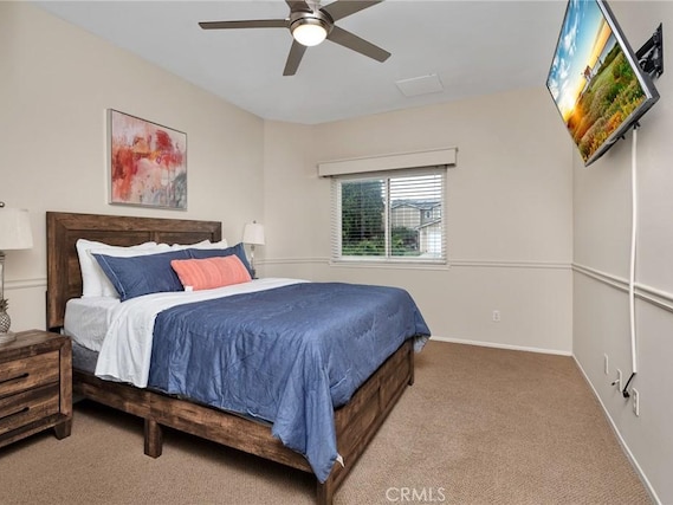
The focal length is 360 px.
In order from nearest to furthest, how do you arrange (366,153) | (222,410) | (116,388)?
(222,410) → (116,388) → (366,153)

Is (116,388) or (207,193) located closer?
(116,388)

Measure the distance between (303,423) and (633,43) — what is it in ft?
8.01

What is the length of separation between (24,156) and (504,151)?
4.21 meters

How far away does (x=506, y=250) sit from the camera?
3936mm

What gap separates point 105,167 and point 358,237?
115 inches

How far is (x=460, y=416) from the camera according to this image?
240 cm

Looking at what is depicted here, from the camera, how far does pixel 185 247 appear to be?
3.11 meters

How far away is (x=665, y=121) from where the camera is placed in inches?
59.2

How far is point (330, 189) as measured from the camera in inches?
191

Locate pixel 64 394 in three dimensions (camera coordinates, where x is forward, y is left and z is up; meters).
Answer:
(2.09, 1.61, -0.84)

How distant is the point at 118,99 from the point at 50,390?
7.30ft

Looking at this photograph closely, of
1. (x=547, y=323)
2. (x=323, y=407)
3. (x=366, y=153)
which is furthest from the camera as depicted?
(x=366, y=153)

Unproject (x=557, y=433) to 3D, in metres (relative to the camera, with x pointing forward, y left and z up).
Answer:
(2.18, -1.32, -1.08)

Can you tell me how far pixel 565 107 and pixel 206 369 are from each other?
2653 millimetres

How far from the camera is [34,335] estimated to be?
2159 millimetres

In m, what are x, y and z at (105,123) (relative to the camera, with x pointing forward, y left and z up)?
(2.83, 1.83, 1.02)

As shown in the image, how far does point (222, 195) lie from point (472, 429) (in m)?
3.28

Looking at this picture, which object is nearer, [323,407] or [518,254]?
[323,407]

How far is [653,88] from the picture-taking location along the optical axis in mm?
1371

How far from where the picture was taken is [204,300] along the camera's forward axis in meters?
2.23

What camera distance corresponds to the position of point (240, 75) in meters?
3.47

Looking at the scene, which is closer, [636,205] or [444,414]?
[636,205]
